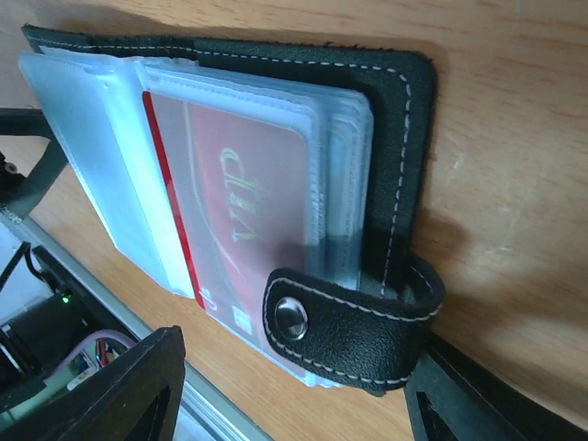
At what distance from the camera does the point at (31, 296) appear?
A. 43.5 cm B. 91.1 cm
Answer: A.
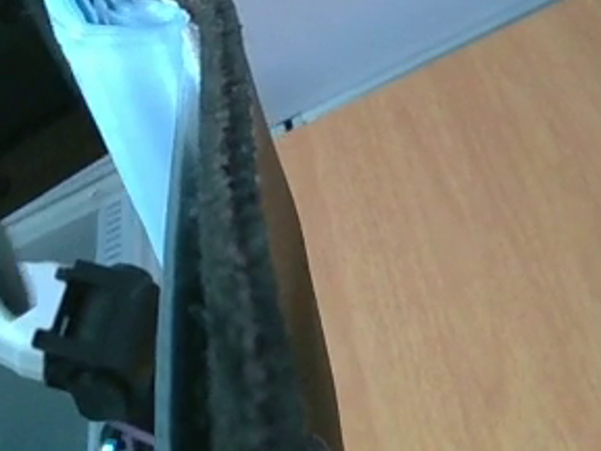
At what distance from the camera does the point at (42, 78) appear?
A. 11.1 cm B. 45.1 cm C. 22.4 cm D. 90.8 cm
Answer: C.
